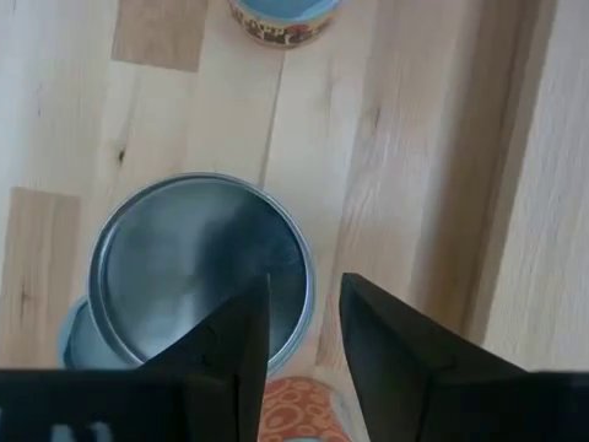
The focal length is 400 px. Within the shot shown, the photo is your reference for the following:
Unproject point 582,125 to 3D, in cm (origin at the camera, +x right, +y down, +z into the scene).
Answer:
(12.2, -4.1, 17.7)

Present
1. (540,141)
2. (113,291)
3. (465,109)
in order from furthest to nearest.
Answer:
(465,109) > (540,141) > (113,291)

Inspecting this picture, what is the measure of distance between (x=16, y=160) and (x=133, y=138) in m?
0.064

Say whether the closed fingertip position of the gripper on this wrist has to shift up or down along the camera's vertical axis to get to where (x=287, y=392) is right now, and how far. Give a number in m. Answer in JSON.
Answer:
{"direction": "down", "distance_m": 0.068}

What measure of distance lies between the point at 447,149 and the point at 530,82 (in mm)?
47

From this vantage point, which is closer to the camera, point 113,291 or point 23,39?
point 113,291

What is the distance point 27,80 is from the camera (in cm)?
20.0

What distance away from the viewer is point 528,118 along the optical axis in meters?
0.178

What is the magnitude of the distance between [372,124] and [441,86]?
0.041 m

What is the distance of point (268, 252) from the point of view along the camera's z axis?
129mm

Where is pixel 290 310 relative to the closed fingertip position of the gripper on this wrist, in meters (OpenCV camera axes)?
(-0.005, 0.009, 0.017)

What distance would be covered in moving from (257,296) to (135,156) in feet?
0.492

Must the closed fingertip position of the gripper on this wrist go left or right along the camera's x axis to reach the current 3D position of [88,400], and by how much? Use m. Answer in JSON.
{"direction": "left", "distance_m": 0.021}

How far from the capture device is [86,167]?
0.671 feet

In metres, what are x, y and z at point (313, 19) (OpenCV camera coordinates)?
(0.008, -0.091, 0.180)

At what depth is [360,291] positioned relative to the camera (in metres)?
0.092

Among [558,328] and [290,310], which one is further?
[558,328]

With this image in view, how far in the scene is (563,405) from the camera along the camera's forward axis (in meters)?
0.036

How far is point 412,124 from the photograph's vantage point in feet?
0.699

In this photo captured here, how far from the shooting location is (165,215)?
123mm

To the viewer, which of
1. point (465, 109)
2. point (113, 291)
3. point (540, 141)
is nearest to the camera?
point (113, 291)

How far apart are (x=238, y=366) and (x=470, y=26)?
0.220 metres

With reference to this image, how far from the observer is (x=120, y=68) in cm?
20.3

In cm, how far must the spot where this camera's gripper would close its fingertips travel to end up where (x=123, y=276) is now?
6.0

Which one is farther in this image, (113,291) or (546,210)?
(546,210)

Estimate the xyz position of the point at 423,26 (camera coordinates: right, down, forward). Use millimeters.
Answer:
(67, -101, 211)

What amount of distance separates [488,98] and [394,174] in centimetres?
6.3
